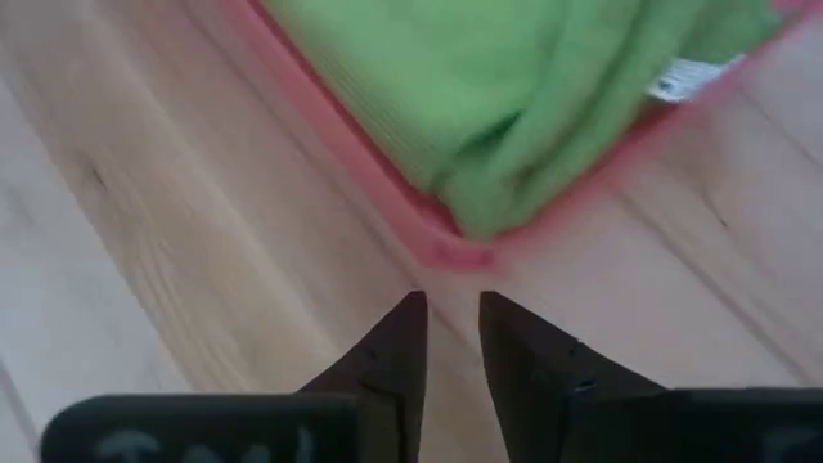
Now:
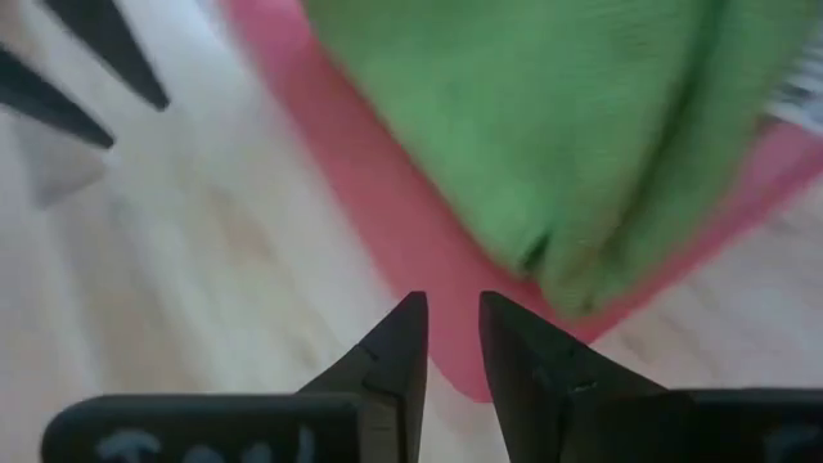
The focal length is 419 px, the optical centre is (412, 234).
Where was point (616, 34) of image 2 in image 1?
out of view
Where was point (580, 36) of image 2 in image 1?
out of view
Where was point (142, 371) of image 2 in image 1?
[206, 91]
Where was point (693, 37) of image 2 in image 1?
out of view
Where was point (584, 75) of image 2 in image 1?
out of view
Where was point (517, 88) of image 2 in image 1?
out of view
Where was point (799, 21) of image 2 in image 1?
out of view
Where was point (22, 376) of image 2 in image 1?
[77, 98]
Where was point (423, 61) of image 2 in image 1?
out of view
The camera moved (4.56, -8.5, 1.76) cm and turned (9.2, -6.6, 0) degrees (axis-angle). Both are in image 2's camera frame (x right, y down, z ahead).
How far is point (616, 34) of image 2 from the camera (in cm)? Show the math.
In image 1: out of view, so can't triangulate
Depth ≈ 13.9 cm
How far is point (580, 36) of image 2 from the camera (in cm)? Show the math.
In image 1: out of view, so can't triangulate
Depth ≈ 14.3 cm
